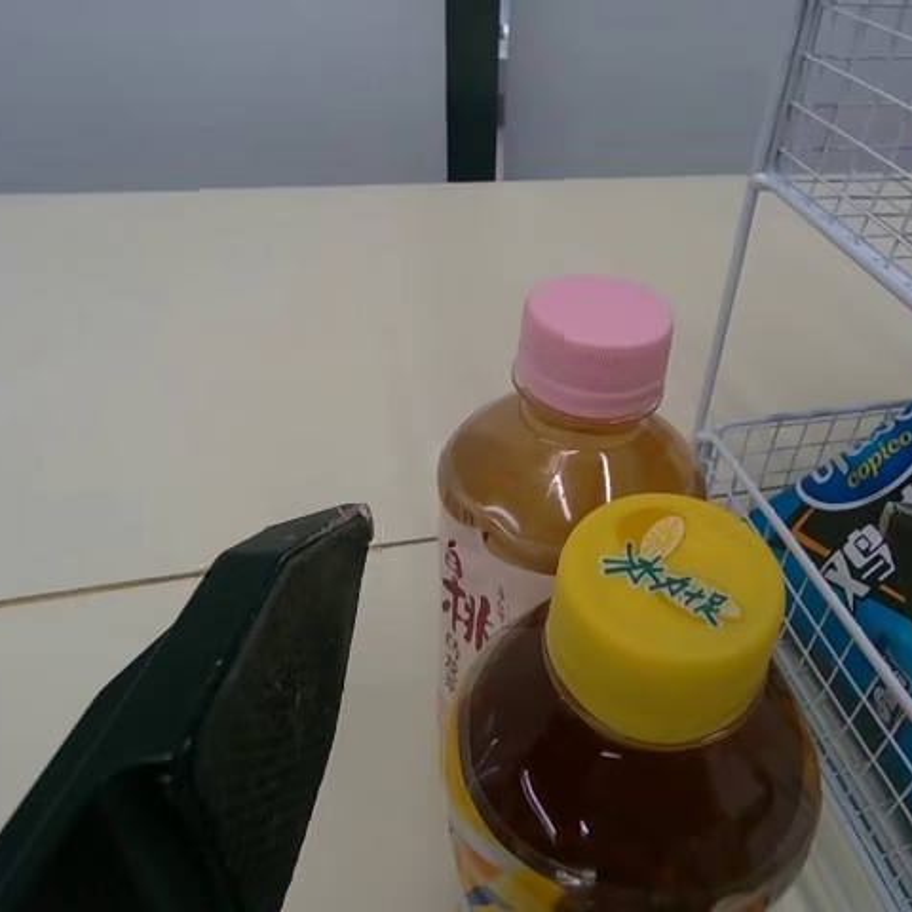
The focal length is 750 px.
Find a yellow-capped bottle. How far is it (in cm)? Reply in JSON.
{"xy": [633, 764], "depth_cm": 10.0}
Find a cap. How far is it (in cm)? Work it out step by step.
Position in the image: (667, 603)
Edge pixels: (638, 742), (691, 498)
Span in the image = sqrt((691 - 638)^2 + (742 - 498)^2) = 250 px
Physical span ≈ 3.3 cm
Distance = focal length * physical span / span in the image = 750 * 3.3 / 250 = 9.9 cm
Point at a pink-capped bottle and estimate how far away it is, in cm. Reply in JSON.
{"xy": [574, 441], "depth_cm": 15.0}
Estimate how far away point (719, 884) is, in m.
0.10
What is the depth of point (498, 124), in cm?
71.6
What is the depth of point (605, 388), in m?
0.14
